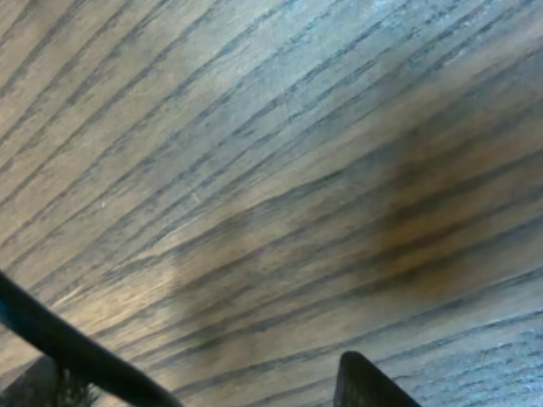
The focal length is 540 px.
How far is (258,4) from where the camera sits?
0.116 meters

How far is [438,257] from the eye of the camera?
0.117 m

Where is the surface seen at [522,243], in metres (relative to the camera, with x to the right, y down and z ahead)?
(0.050, 0.008, 0.113)

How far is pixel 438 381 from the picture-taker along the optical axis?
0.123m

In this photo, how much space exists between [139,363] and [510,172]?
0.335ft

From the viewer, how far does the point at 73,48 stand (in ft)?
0.425

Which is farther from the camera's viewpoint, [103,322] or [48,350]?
[103,322]

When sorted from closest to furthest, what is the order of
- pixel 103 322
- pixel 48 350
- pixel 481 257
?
1. pixel 48 350
2. pixel 481 257
3. pixel 103 322

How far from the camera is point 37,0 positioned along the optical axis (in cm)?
13.0

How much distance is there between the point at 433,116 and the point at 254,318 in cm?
6.2

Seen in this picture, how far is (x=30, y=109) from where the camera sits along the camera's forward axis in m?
0.137

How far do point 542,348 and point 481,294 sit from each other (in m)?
0.016

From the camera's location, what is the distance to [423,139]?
0.371 feet

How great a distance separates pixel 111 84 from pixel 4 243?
0.059 meters

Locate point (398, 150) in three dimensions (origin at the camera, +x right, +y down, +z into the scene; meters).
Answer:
(0.026, -0.011, 0.115)

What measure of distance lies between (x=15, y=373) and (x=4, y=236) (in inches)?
1.68

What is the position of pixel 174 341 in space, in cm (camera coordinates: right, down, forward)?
(-2.6, 3.6, 13.9)

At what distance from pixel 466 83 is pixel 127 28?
0.252 ft

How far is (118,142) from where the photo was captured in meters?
0.132

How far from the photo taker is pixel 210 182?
0.418ft

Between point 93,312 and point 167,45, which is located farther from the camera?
point 93,312

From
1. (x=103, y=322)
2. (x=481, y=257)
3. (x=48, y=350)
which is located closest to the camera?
(x=48, y=350)

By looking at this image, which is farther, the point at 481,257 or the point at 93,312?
the point at 93,312
